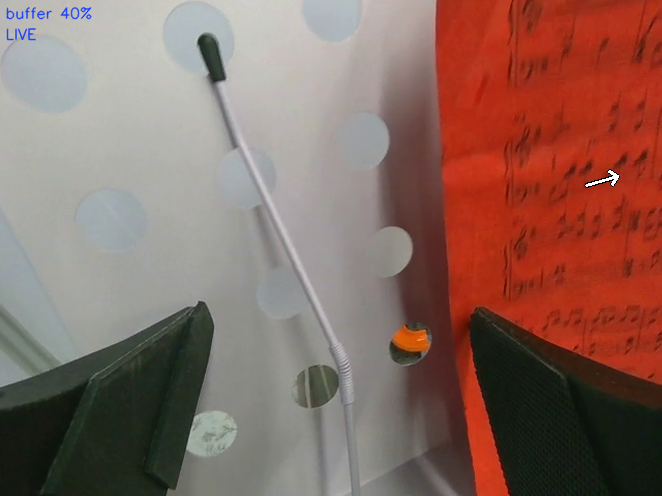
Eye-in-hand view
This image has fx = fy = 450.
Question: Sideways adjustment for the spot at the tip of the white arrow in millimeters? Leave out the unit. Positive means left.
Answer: -87

